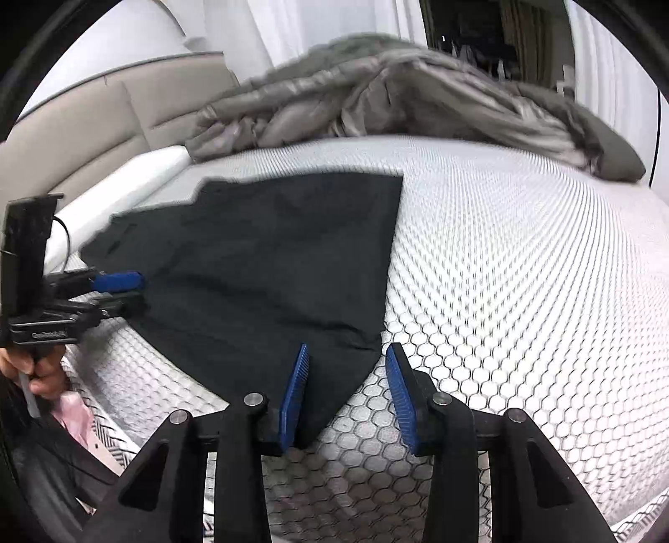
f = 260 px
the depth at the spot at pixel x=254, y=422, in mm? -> ~69 mm
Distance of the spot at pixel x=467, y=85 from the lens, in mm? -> ~496 mm
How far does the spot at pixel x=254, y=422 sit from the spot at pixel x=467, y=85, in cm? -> ~82.9 cm
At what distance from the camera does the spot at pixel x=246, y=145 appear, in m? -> ~0.732 m
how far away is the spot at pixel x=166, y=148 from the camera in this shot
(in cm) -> ~72.4 cm
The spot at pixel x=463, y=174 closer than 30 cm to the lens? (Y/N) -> N
